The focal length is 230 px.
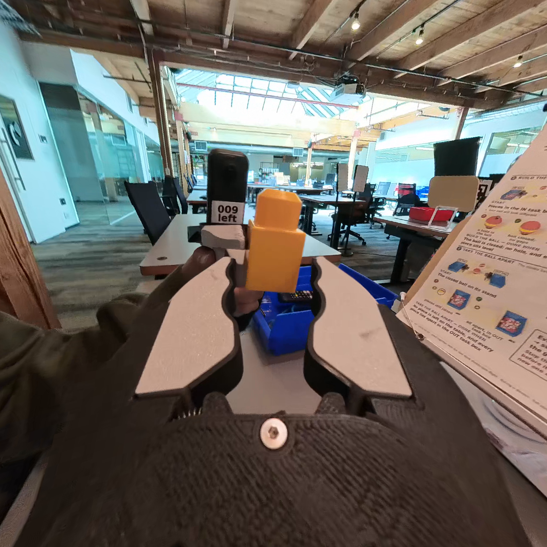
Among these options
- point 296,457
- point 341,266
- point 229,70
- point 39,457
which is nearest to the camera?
point 296,457

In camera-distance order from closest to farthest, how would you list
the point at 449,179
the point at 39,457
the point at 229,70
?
the point at 39,457
the point at 449,179
the point at 229,70

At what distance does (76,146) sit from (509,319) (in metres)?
6.24

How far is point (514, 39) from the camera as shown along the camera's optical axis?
4.05 m

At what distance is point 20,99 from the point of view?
3432mm

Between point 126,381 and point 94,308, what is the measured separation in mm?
2401

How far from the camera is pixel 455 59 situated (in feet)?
15.33

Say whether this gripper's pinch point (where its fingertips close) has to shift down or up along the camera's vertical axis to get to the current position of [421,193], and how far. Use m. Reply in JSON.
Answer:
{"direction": "up", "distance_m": 1.732}

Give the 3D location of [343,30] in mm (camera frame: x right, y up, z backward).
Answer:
(1206, 4182, -3943)

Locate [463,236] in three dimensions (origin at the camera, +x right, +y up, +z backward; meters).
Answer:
(0.308, 0.060, -0.371)

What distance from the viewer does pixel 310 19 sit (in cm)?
347.4

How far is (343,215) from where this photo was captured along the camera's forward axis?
3530 millimetres

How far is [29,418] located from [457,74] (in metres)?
7.54

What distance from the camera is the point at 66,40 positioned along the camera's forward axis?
11.677 ft

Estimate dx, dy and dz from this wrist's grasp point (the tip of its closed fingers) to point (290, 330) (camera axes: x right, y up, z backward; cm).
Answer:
(3.2, -11.5, -28.6)

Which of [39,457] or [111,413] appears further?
[39,457]

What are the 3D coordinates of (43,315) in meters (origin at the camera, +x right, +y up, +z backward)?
(-0.761, -0.139, -0.760)

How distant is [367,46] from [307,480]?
5.93 m

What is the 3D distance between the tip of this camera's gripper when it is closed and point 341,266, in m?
0.56

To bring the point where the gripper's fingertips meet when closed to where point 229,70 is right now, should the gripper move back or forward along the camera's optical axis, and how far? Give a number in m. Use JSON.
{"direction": "forward", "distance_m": 4.128}

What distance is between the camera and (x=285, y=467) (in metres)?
0.04

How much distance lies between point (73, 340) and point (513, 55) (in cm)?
706.2

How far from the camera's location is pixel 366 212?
4.11 m

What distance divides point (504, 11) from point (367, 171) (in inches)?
123.20

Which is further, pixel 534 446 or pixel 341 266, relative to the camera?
pixel 341 266

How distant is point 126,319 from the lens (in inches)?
11.75

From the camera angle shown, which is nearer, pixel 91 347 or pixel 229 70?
pixel 91 347
